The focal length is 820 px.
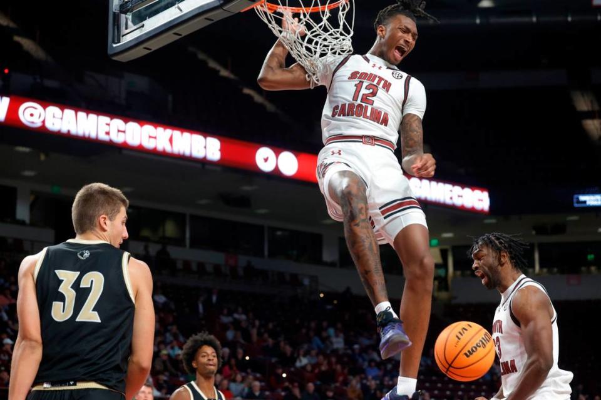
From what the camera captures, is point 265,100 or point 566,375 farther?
point 265,100

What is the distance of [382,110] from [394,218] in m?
0.67

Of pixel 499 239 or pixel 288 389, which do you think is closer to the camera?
pixel 499 239

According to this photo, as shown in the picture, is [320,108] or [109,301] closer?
[109,301]

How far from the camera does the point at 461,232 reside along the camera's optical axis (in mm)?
29453

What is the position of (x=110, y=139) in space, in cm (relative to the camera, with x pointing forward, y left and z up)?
(1780, 410, 130)

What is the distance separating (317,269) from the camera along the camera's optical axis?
2805 cm

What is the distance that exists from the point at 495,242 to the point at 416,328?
1463 millimetres

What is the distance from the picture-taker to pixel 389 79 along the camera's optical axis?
4.84m

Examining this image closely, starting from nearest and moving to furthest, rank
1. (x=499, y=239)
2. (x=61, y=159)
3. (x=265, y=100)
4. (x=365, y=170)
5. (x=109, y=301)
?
1. (x=109, y=301)
2. (x=365, y=170)
3. (x=499, y=239)
4. (x=61, y=159)
5. (x=265, y=100)

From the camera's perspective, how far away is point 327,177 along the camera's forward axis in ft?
14.9

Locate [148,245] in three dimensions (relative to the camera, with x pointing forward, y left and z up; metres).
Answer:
(22.92, 4.24, -1.26)

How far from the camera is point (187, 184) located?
74.0 ft

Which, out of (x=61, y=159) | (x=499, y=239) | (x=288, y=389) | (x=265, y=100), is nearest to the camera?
(x=499, y=239)

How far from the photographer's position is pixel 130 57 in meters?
5.66

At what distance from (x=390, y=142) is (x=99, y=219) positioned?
5.99 feet

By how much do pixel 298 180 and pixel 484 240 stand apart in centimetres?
1524

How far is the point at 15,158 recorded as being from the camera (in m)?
19.8

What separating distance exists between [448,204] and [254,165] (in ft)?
20.1

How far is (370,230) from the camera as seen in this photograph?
13.9 ft

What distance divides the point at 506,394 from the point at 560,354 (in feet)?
72.5

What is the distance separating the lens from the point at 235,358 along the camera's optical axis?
58.4 ft

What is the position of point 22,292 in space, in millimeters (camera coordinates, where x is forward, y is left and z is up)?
(3506, 1181, -395)
